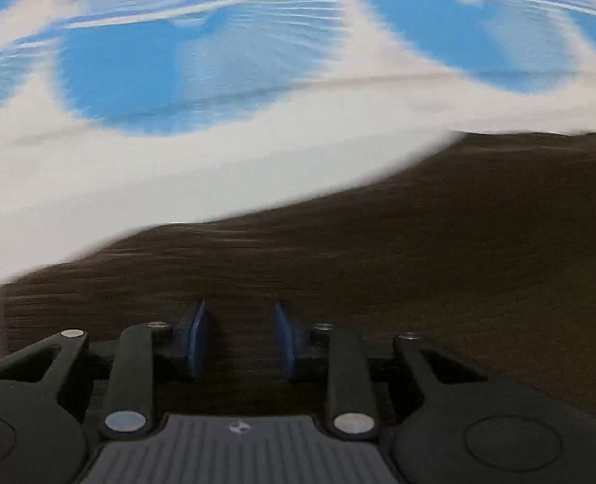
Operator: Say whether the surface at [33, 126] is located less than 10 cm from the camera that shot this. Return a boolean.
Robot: false
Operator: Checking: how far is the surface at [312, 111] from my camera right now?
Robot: about 27.7 cm
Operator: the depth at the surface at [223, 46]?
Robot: about 29.3 cm
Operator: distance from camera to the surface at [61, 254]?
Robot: about 23.0 cm
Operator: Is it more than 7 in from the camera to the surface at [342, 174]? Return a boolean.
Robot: true
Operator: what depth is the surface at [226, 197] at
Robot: about 25.1 cm
